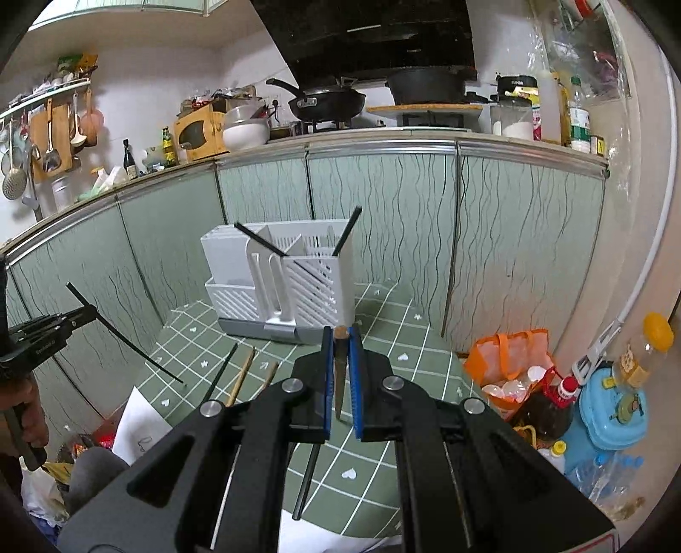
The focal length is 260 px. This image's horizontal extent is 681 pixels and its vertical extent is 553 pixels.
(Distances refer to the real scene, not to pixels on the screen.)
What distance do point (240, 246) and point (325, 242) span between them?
0.430 feet

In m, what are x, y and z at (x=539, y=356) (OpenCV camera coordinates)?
(0.560, 0.234, 0.541)

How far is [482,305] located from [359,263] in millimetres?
414

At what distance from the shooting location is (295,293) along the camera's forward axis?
36.9 centimetres

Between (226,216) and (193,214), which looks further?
(226,216)

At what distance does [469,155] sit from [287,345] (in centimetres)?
58.8

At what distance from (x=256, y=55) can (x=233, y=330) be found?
166.3cm

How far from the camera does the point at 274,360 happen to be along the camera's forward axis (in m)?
0.393

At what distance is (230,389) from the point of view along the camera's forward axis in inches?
13.31

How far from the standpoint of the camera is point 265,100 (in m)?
1.292

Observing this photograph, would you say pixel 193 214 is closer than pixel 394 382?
No

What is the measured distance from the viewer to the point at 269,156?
2.646ft

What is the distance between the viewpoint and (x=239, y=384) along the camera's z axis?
34.4cm

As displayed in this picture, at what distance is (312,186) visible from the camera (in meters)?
0.793

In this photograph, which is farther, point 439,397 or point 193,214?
point 193,214

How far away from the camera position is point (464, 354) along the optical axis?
805 millimetres

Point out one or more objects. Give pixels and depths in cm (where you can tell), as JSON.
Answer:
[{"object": "orange bag", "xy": [508, 362], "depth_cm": 55.1}, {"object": "yellow-capped jar", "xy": [647, 348]}, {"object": "wooden chopstick", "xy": [339, 370]}, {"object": "blue lidded tub", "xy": [613, 408]}]

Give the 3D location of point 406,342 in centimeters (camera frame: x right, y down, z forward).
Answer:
(11.2, 11.5, 40.8)
